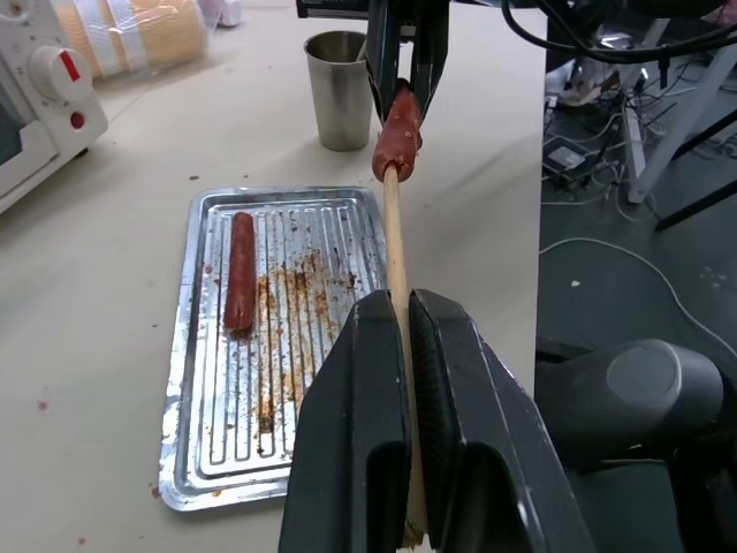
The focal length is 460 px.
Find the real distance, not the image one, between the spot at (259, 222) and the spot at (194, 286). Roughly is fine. It comes to 7 centimetres.
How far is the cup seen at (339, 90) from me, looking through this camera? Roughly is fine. Estimated at 36 centimetres.
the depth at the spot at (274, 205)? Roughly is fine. Looks like 34 centimetres.
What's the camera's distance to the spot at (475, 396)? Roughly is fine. 6 centimetres or so.
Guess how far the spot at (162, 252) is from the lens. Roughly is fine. It's about 31 centimetres away.
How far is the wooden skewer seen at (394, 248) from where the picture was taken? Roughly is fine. Approximately 12 centimetres.
